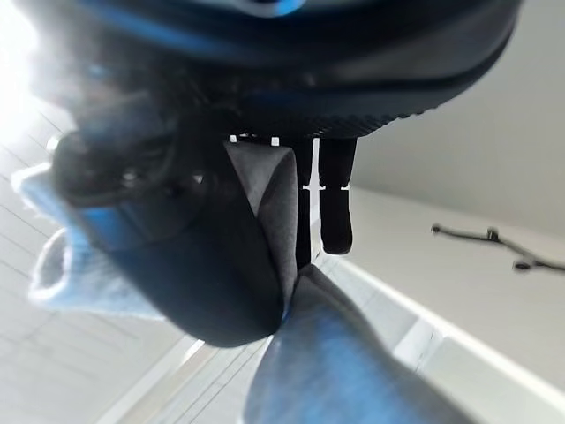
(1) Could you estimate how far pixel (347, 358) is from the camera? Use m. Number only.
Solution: 0.080
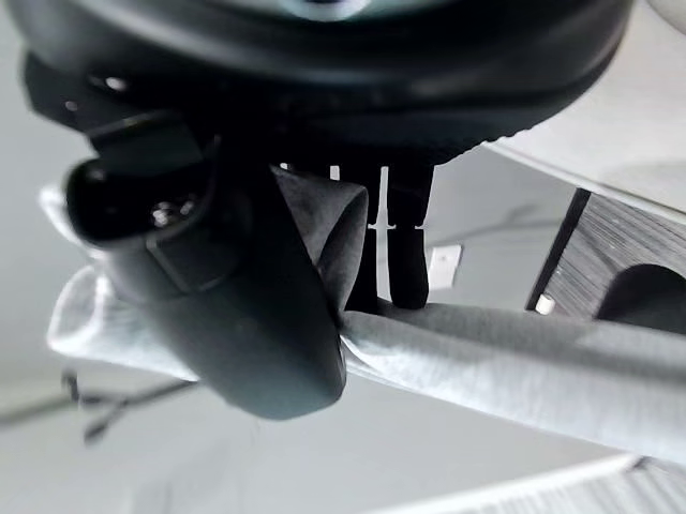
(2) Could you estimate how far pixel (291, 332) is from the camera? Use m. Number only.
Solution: 0.078
